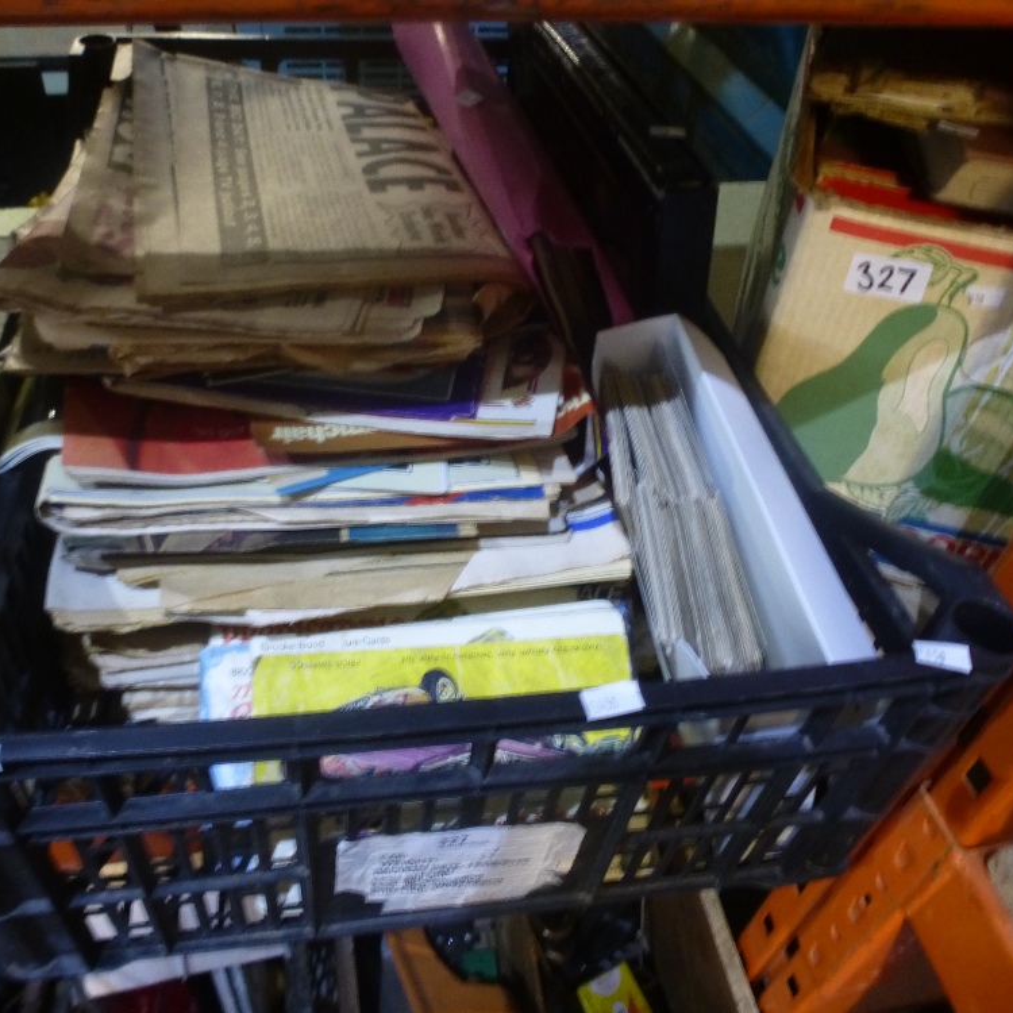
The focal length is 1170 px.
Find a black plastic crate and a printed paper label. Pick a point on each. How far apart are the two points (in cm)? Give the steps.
Black plastic crate: pixel (272, 850), depth ~ 42.6 cm
Printed paper label: pixel (457, 866), depth ~ 45.6 cm
Difference across the image ~ 6.9 cm
Depth difference = 45.6 - 42.6 = 3.0 cm
Straight-line distance = sqrt(difference across the image**2 + depth difference**2) = sqrt(6.9**2 + 3.0**2) = 7.5 cm
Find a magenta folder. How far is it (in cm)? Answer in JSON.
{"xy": [499, 149], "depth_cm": 56.2}
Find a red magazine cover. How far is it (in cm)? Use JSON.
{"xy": [158, 440], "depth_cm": 48.3}
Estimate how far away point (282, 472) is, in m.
0.477
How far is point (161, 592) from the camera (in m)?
0.487
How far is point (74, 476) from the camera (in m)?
0.463
